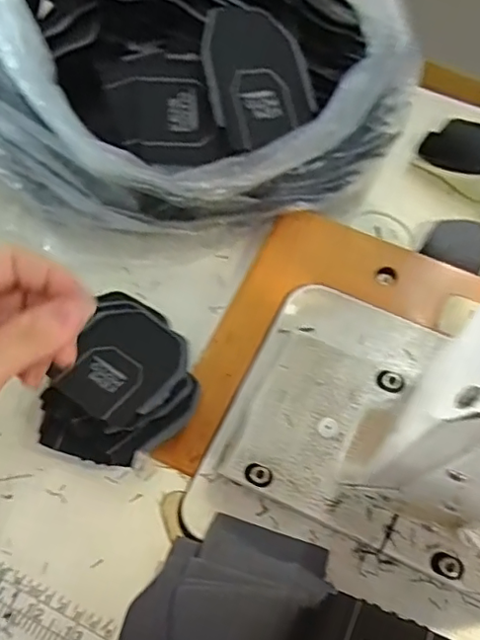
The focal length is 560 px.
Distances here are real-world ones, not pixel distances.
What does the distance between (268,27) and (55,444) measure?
26.8 centimetres

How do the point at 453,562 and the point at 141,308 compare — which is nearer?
the point at 453,562

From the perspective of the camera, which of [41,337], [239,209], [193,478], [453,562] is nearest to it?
[41,337]

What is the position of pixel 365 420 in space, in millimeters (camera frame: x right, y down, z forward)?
(71, 59, 319)

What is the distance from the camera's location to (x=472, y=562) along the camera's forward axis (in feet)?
0.93

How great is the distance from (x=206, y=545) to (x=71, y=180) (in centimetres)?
25.5

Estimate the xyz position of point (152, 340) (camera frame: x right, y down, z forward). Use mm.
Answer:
(-53, 14, 338)

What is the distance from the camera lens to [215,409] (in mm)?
338

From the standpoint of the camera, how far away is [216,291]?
40.1cm

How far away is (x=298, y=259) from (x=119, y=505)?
195 millimetres

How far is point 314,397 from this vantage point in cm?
32.8

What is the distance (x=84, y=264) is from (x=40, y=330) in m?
0.17

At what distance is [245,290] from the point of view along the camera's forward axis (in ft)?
1.25

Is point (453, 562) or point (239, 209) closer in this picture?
point (453, 562)

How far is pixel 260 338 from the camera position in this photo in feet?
1.18

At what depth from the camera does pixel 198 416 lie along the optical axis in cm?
33.8

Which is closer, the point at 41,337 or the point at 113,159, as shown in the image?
the point at 41,337

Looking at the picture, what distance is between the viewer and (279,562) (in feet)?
0.92

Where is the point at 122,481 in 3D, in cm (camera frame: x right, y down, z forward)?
(-7.1, 9.6, 31.8)

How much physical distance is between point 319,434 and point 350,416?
2.0 cm

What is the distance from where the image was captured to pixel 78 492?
312mm

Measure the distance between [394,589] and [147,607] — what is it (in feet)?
0.45

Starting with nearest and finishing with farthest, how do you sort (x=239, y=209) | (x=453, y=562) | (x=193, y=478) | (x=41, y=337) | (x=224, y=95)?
(x=41, y=337) < (x=453, y=562) < (x=193, y=478) < (x=224, y=95) < (x=239, y=209)
